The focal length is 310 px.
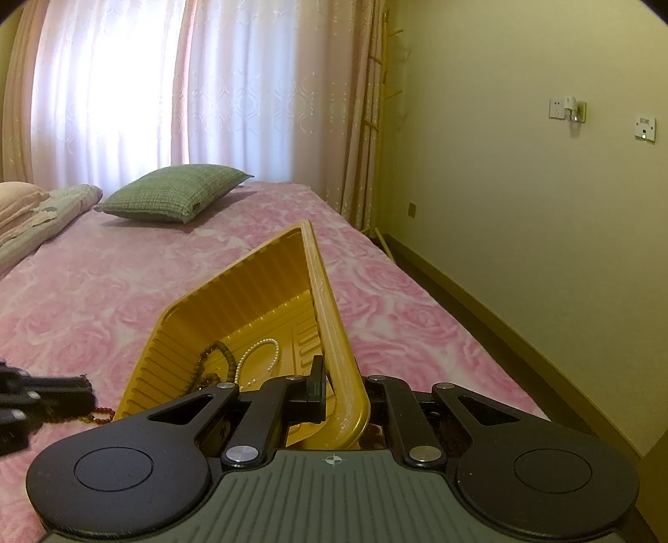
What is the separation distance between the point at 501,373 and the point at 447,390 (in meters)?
0.282

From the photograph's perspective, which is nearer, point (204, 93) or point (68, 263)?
point (68, 263)

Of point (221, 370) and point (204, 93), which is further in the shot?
point (204, 93)

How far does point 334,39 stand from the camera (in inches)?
58.45

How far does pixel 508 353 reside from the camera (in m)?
1.227

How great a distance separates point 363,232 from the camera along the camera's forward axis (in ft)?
7.060

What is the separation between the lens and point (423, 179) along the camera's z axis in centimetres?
176.5

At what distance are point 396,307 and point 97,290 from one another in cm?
52.1

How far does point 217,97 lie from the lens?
4.821ft

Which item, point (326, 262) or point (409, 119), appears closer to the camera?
point (326, 262)

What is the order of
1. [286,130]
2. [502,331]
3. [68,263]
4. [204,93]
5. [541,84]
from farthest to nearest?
[286,130]
[204,93]
[502,331]
[541,84]
[68,263]

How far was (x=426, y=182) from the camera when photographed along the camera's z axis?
5.726ft

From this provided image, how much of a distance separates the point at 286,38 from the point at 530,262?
180.3 cm

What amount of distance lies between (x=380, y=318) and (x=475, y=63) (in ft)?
4.875

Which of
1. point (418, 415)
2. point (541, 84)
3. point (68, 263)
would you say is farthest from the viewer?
point (541, 84)

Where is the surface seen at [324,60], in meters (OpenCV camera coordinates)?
(-0.059, -1.392, 1.535)

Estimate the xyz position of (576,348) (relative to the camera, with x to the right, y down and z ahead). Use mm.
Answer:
(914, 224, 898)

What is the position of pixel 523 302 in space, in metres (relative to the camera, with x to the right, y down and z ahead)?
(0.815, 0.058, 1.168)

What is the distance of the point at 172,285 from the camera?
0.487 m

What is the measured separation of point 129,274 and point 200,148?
1.374m

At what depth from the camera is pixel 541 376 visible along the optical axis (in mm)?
1069

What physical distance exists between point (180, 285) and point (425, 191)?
1.627 metres

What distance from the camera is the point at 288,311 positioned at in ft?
1.050
